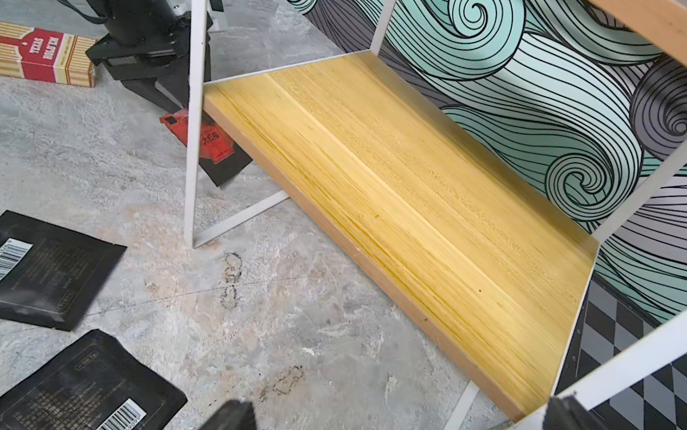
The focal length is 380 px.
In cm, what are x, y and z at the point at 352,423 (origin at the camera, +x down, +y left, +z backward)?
(16.2, -1.0, -33.1)

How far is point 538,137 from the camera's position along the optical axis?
576mm

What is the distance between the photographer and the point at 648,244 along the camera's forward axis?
52.8 cm

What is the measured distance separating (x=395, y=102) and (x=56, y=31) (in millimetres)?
405

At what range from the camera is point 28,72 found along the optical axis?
439 mm

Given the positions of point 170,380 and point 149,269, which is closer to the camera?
point 170,380

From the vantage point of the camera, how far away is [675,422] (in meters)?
0.390

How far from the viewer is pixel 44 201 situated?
36.9cm

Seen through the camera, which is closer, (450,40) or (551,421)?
(551,421)

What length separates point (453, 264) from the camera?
0.247 metres

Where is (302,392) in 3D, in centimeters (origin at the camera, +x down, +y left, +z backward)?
(13.7, 3.1, -33.4)

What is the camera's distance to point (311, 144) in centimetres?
27.2

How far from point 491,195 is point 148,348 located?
294 millimetres

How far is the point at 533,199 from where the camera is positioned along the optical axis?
326mm

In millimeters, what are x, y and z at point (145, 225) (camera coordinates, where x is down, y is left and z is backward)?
(8, 178, -382)

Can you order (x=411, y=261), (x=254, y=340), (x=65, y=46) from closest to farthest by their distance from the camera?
(x=411, y=261) → (x=254, y=340) → (x=65, y=46)

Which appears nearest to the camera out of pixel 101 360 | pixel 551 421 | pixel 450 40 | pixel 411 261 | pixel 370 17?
pixel 551 421

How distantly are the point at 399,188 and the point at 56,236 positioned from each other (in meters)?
0.287

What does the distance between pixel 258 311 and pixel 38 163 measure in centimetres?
23.8

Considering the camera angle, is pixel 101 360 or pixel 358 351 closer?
pixel 101 360

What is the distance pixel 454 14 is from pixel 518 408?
56.9 cm

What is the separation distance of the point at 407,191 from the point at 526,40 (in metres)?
0.415

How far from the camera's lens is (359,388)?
350 millimetres
